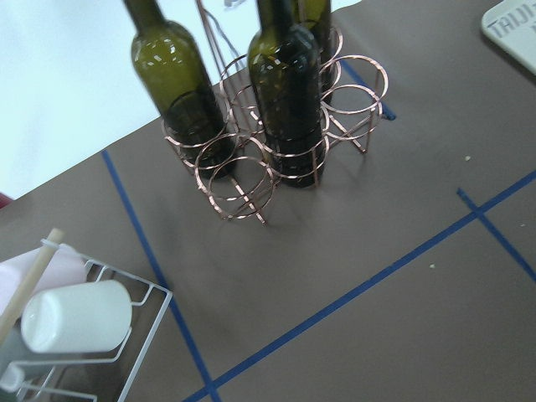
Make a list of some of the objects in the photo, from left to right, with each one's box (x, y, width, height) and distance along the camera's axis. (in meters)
- white wire rack: [10, 255, 163, 147], 0.492 m
- white plastic cup: [21, 280, 111, 73], 0.359 m
- green glass bottle: [124, 0, 110, 178], 0.373 m
- copper wire bottle holder: [162, 0, 227, 224], 0.543 m
- green glass bottle: [248, 0, 77, 187], 0.345 m
- white sign: [482, 0, 54, 75], 0.566 m

